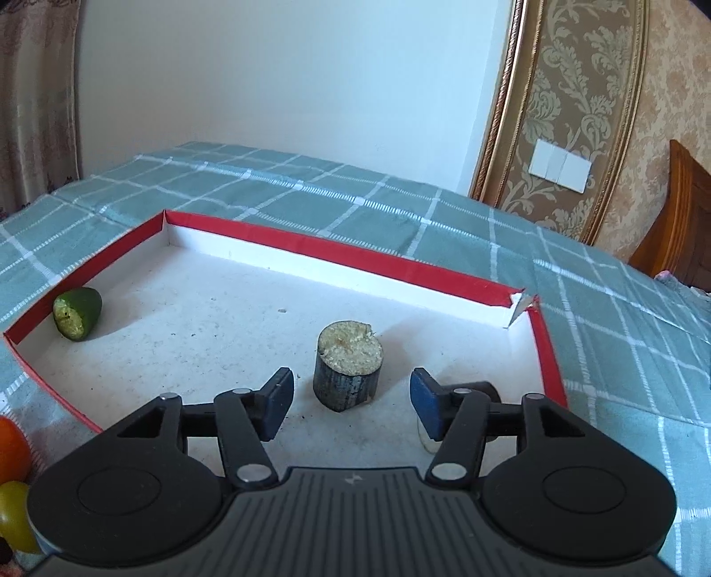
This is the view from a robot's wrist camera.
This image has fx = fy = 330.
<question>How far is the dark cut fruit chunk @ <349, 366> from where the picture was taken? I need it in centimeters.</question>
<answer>15.7</answer>
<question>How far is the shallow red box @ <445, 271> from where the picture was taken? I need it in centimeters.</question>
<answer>24.0</answer>
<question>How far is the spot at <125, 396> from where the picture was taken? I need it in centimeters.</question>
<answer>14.6</answer>
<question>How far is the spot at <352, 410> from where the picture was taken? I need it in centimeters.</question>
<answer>17.1</answer>
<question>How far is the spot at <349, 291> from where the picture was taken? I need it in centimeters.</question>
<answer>25.0</answer>
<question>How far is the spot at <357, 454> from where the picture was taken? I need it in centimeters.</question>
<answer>15.1</answer>
